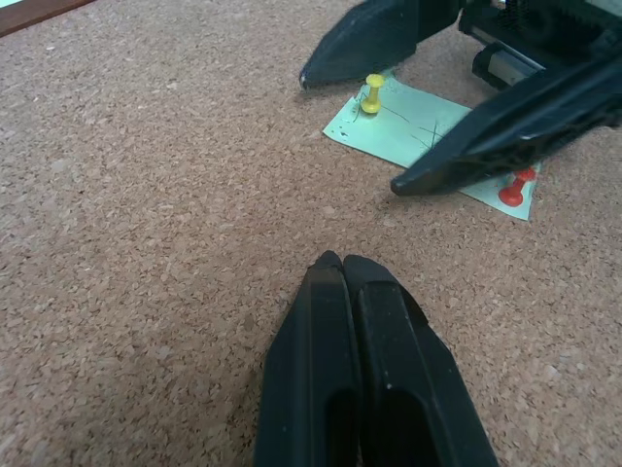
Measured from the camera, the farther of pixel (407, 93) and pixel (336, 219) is pixel (407, 93).
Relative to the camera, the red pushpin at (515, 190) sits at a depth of 5.0 inches.
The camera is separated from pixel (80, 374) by 3.4 inches.
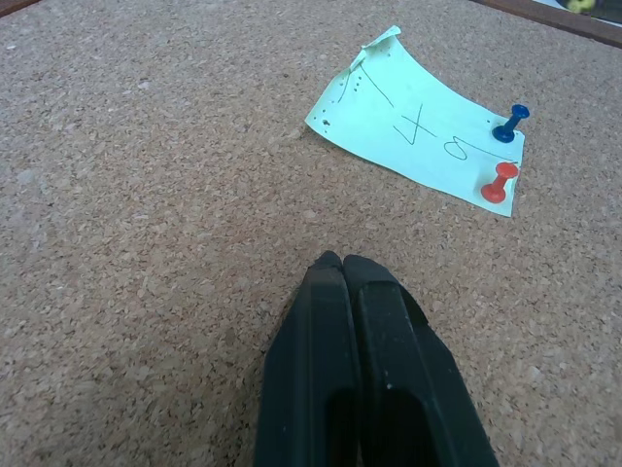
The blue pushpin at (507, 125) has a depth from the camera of 5.6 inches.
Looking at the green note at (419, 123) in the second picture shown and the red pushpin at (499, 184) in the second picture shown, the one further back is the green note.
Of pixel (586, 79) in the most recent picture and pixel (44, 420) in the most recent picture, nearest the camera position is pixel (44, 420) in the most recent picture.
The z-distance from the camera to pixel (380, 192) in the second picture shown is 5.0 inches.
